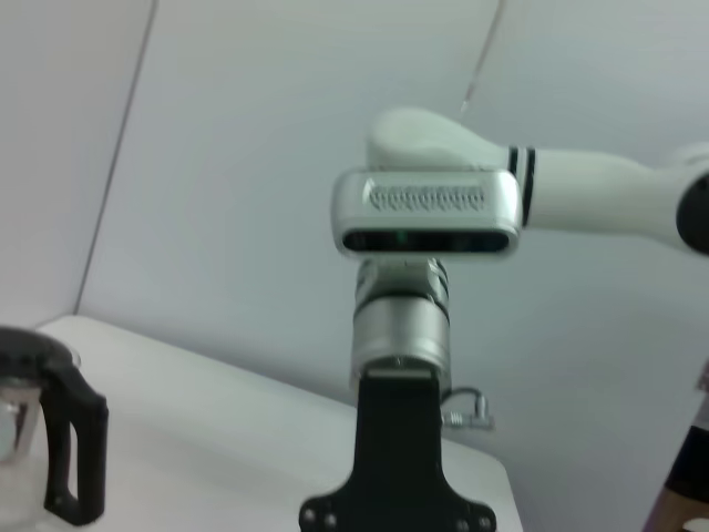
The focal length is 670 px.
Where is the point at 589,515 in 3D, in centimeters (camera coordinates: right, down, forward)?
(30.4, 31.1, 85.2)

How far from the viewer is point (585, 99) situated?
77.0 centimetres

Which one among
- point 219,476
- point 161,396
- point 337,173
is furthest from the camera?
point 337,173

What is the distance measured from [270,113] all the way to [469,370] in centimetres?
39.4

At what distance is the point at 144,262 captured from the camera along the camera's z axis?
0.846 metres

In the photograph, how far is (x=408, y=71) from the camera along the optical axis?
78.4cm

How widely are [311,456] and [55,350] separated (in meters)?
0.307

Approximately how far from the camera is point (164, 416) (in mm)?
673

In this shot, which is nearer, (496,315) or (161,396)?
(161,396)

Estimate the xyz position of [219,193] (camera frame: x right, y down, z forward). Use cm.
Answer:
(-15.4, -9.0, 82.4)

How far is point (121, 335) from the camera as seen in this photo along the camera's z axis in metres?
0.831

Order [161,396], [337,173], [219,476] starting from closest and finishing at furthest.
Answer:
[219,476] → [161,396] → [337,173]

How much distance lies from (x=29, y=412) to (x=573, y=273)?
59.4 centimetres

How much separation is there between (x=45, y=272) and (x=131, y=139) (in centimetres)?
18.4

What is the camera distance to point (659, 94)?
2.490 ft

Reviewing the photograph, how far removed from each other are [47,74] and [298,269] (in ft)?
1.153

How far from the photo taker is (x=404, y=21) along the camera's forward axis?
2.532ft

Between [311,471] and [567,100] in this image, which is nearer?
[311,471]

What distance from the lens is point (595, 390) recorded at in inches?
32.33

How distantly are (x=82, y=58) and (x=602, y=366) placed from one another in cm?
67.5

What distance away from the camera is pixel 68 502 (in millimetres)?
461

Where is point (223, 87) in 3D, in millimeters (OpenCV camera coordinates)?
(-144, -212, 795)
